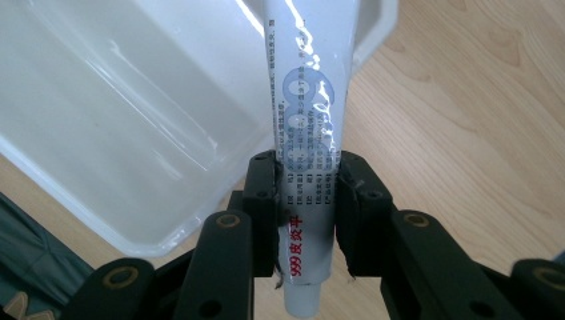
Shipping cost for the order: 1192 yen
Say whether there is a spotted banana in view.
No, there is no spotted banana in view.

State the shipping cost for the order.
The shipping cost is 1192 yen.

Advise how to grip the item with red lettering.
Gently, without squeezing hard

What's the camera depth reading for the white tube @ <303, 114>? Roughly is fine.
0.08 meters

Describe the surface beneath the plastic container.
Light wood-grain surface

